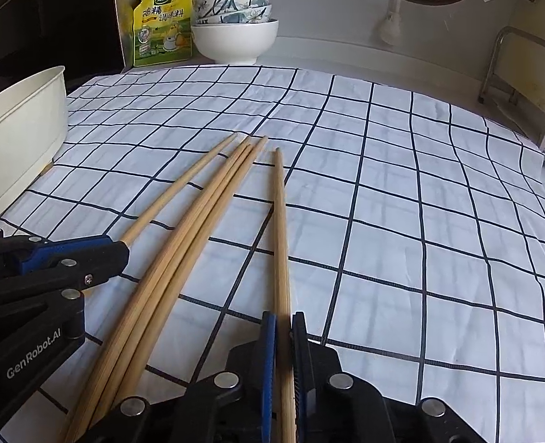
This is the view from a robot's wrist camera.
Which lies at a shorter distance from the camera: the spot at pixel x=353, y=377 or the spot at pixel x=215, y=202?
Answer: The spot at pixel x=353, y=377
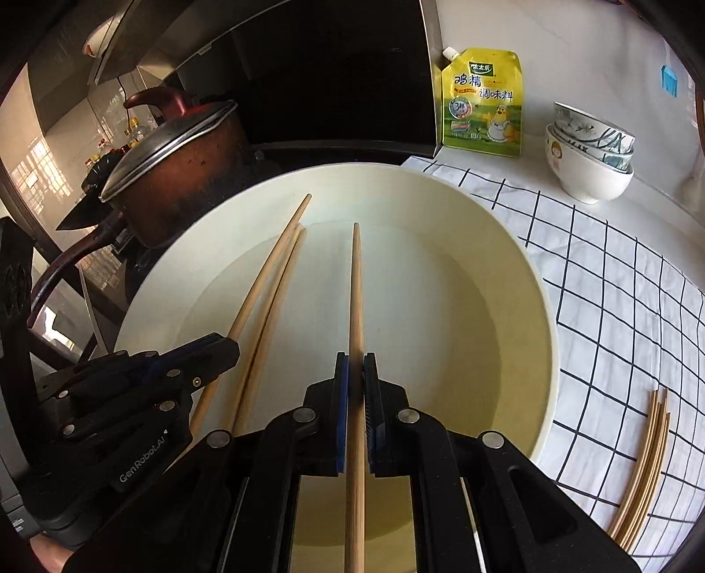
Which lies at a shorter distance from the camera: the spot at pixel x=175, y=476 or the spot at pixel x=182, y=251?
Answer: The spot at pixel x=175, y=476
